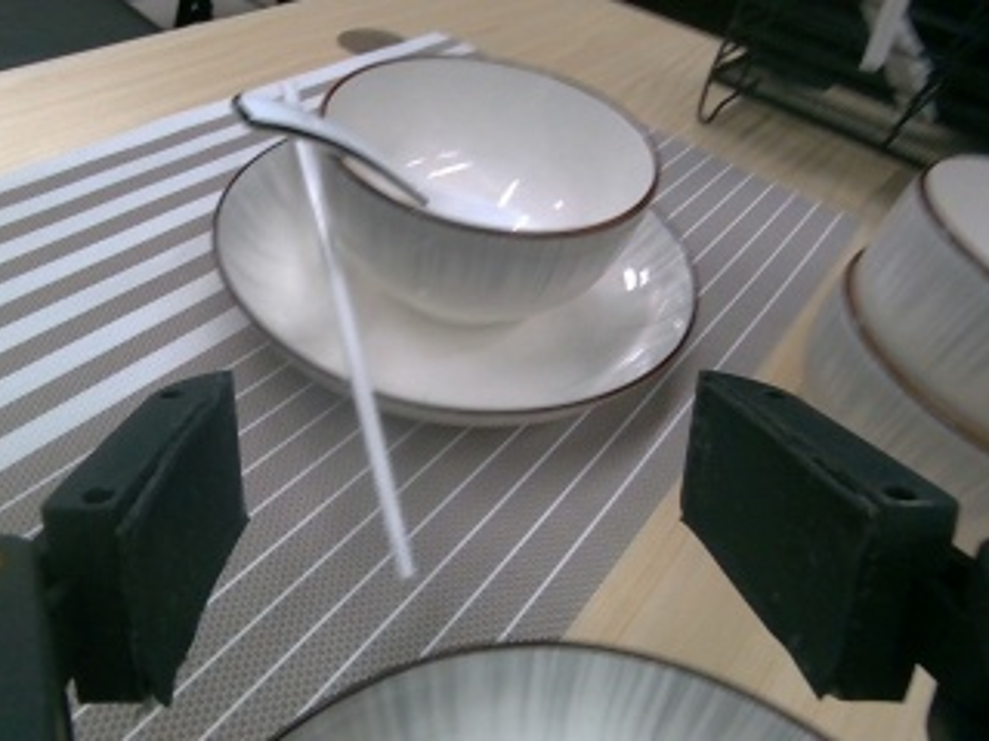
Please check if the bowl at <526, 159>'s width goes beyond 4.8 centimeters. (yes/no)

yes

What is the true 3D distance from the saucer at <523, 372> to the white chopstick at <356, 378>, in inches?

3.0 inches

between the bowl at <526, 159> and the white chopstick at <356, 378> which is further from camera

the bowl

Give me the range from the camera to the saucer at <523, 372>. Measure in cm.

24.2 centimeters

